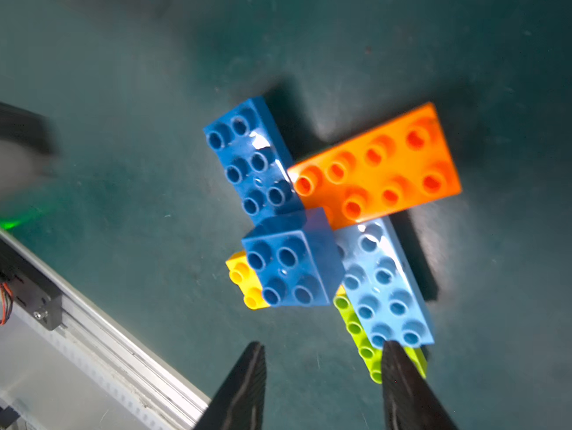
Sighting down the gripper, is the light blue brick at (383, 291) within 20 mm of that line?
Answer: no
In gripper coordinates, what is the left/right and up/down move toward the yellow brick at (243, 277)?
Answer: 39 mm left, 25 mm down
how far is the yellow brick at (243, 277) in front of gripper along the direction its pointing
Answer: 66 mm
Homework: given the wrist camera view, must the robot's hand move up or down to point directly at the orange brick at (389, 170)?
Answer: up
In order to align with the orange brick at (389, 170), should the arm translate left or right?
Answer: right
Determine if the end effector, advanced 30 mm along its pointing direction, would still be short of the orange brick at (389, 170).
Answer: yes
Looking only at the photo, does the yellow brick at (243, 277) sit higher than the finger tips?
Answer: yes
